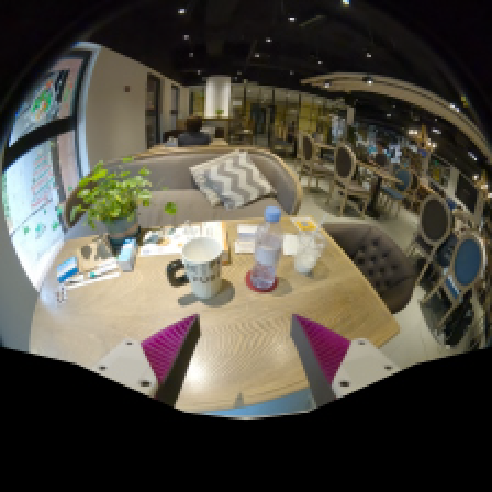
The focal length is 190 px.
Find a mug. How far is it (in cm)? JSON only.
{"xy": [198, 266], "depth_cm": 37.8}
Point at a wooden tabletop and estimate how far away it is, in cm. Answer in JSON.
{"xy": [132, 330], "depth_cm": 35.2}
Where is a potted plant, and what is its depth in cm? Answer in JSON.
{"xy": [110, 203], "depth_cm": 45.9}
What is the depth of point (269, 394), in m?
0.28
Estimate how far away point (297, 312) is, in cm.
43.8
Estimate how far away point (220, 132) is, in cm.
368.1
